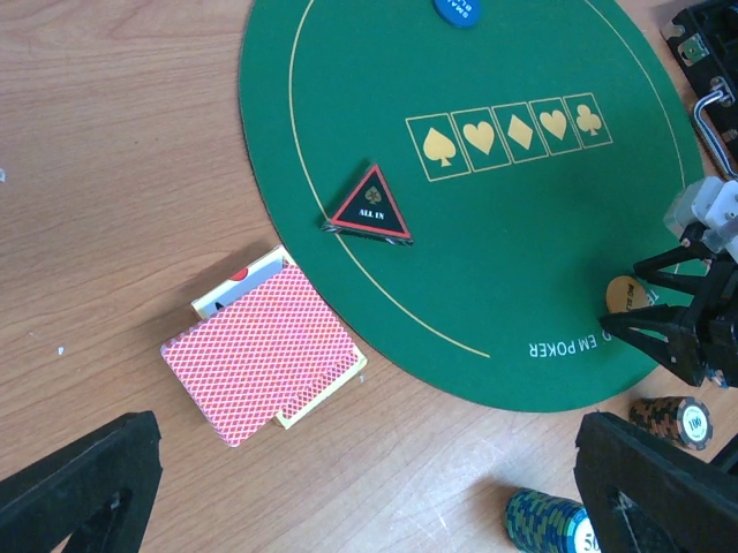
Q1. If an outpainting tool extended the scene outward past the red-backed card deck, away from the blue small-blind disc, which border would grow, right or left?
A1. left

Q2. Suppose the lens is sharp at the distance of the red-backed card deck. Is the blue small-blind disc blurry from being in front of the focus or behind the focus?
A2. behind the focus

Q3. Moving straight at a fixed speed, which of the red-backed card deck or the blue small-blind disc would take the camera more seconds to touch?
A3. the blue small-blind disc

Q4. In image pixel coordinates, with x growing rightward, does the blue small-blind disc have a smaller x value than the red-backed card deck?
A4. no

